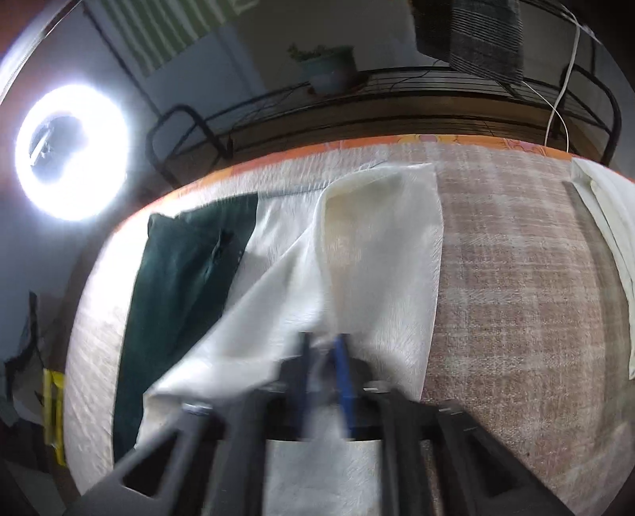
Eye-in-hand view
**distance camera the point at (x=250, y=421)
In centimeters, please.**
~6.0 cm

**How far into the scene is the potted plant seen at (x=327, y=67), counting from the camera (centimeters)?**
~43.2 cm

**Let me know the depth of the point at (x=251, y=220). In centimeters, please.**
~19.3 cm

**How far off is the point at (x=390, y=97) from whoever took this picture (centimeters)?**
~44.6 cm

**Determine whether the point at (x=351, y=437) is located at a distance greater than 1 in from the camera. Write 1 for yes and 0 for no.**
1

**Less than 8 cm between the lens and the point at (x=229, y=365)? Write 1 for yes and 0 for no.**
0

